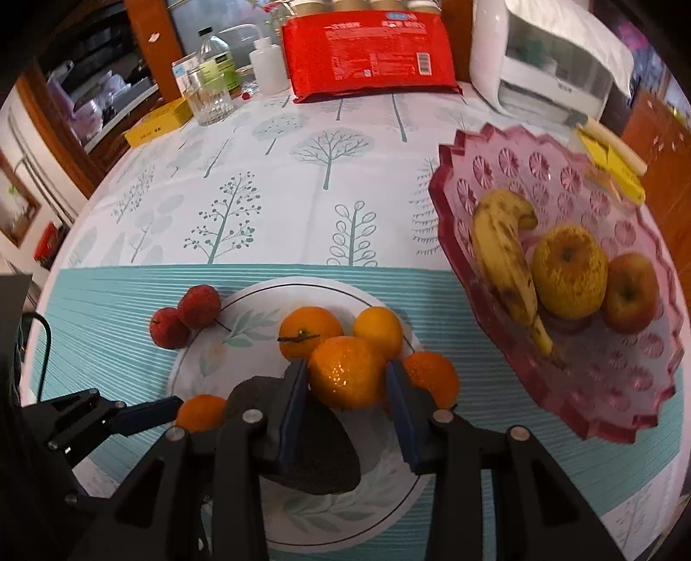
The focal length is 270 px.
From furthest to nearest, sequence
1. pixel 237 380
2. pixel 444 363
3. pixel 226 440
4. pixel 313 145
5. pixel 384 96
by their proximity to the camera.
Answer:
pixel 384 96 > pixel 313 145 > pixel 237 380 > pixel 444 363 > pixel 226 440

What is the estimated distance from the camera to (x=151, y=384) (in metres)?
0.17

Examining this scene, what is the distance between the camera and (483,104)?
331 mm

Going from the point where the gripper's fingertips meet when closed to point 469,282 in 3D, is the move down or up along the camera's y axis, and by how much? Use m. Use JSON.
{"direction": "up", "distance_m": 0.043}

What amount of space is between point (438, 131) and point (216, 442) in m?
0.38

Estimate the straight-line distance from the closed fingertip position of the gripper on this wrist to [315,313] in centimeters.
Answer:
4.2

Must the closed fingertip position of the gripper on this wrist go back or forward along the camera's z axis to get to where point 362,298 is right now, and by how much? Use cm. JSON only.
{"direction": "forward", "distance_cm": 6.0}

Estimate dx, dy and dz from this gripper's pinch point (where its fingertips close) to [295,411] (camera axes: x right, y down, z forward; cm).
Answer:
(-2.0, 0.5, -4.2)

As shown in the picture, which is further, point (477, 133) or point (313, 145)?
point (313, 145)

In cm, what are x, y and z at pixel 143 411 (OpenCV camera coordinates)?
(-12.7, 7.2, 11.7)

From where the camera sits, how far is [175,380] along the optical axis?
17.1 cm

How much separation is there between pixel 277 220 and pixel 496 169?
0.21 metres

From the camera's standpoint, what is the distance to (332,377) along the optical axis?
114mm

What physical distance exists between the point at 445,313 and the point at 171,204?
1.081 feet

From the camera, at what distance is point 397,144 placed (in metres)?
0.27

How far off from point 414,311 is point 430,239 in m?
0.07

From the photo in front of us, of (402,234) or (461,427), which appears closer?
(461,427)

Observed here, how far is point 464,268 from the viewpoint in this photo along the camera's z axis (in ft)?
0.38

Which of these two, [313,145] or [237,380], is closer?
[237,380]

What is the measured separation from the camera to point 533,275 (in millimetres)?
160

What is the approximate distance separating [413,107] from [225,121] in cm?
32.0

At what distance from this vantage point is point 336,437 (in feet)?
0.39

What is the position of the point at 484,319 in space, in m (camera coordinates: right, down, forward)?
(0.060, 0.010, 0.103)

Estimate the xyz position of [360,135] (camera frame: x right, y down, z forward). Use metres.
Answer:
(0.018, -0.200, 0.284)

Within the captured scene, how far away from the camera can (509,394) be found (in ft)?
0.49

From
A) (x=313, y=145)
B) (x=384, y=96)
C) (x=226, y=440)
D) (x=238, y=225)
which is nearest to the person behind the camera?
(x=226, y=440)

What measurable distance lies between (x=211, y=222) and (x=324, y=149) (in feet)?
0.50
